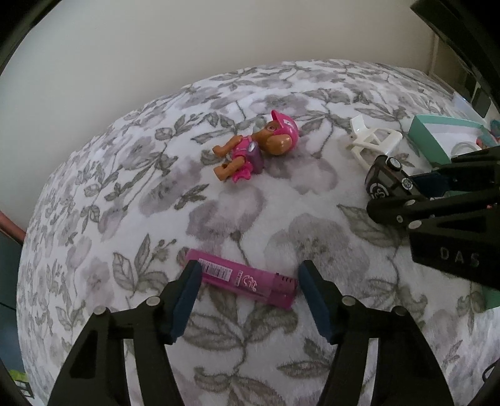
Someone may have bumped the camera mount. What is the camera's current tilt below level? 57°.
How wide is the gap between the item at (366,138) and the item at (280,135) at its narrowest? 5.0 cm.
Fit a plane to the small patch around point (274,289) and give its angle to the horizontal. 16°.
